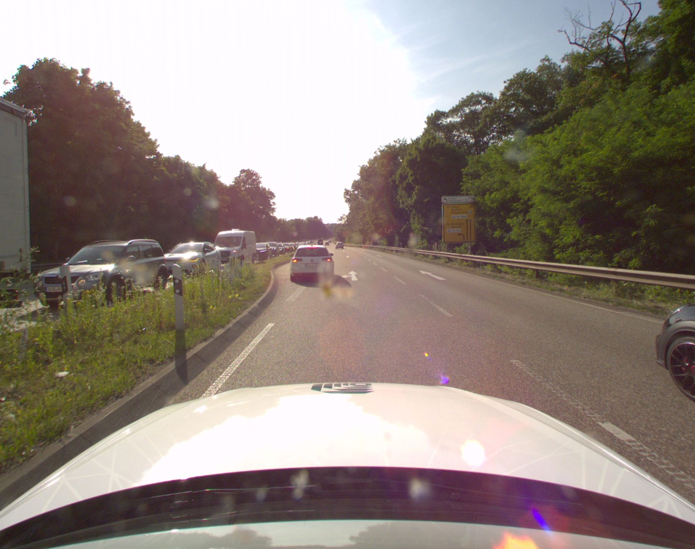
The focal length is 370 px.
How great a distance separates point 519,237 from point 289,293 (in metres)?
15.0

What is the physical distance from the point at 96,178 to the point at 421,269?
23.5 meters

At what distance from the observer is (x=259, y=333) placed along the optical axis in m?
6.23

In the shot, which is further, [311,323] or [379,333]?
[311,323]

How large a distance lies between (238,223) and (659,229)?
73287 millimetres

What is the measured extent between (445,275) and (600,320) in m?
9.23

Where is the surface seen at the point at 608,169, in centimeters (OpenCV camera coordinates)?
(963, -383, 1363)

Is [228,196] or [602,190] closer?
[602,190]

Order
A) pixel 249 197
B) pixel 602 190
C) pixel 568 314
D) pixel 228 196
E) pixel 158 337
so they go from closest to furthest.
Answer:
pixel 158 337, pixel 568 314, pixel 602 190, pixel 228 196, pixel 249 197

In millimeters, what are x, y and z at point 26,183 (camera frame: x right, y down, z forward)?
(-5872, -1641, 6457)

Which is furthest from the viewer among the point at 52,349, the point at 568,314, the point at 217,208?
the point at 217,208

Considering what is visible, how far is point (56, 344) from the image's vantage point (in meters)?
4.36

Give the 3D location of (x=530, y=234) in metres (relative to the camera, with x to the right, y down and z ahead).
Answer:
(10.33, -2.28, 21.03)

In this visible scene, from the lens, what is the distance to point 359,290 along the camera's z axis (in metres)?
11.9

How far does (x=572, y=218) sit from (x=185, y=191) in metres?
48.3

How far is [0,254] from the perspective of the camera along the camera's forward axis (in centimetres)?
597

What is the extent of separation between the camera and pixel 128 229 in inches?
1574

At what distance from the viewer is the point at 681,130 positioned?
12.4 meters

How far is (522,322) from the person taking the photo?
707cm

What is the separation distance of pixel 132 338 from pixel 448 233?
26.1m

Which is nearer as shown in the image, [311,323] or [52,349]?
[52,349]

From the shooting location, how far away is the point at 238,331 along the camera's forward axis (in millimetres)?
6334

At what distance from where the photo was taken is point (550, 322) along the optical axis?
707cm
